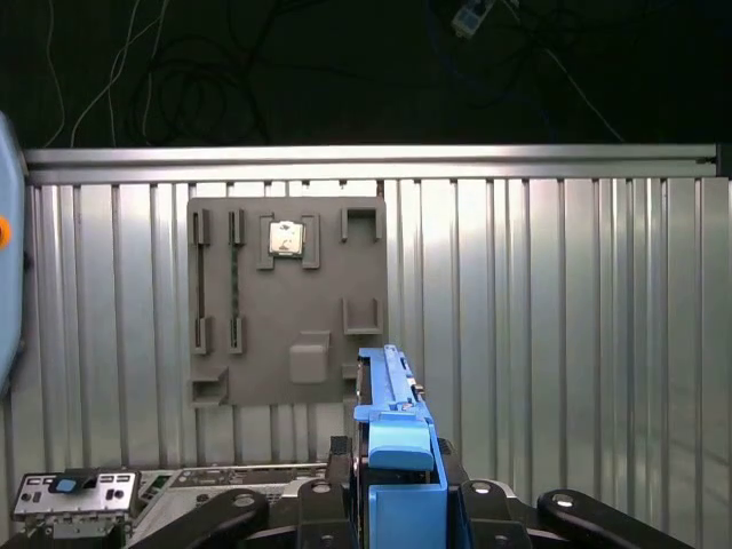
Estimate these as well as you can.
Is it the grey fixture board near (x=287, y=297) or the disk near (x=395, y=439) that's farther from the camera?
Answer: The grey fixture board is the more distant one.
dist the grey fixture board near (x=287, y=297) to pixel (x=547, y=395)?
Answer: Just about 0.303 m.
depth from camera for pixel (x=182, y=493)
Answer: Its depth is about 0.415 m.
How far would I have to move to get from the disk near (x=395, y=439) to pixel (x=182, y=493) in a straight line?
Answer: Roughly 0.376 m.
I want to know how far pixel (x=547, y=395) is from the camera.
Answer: 0.497 m or so.
